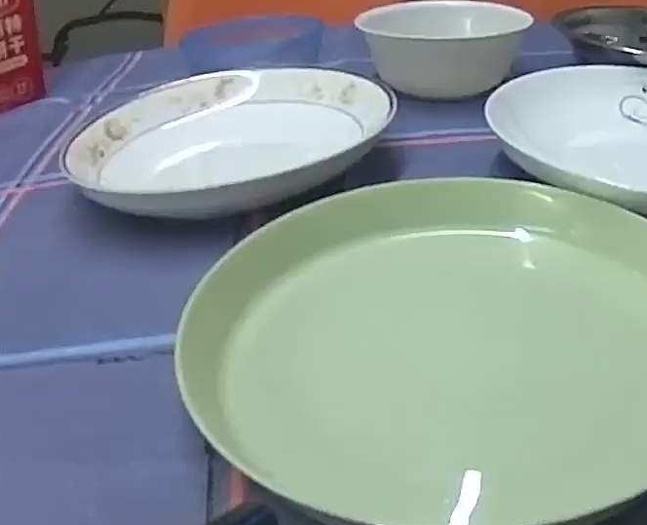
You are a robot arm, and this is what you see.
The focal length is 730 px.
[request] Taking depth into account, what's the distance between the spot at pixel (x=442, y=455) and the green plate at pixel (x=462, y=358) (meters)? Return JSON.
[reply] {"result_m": 0.043}
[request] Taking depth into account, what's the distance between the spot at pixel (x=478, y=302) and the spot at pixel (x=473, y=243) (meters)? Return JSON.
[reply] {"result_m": 0.042}
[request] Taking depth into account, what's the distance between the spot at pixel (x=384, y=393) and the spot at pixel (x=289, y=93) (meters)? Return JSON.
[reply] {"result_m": 0.263}
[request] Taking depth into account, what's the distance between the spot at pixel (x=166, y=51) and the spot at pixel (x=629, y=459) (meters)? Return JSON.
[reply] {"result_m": 0.575}
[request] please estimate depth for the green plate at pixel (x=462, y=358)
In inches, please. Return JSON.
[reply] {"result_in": 9.1}
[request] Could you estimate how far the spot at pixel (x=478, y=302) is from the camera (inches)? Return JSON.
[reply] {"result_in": 10.1}
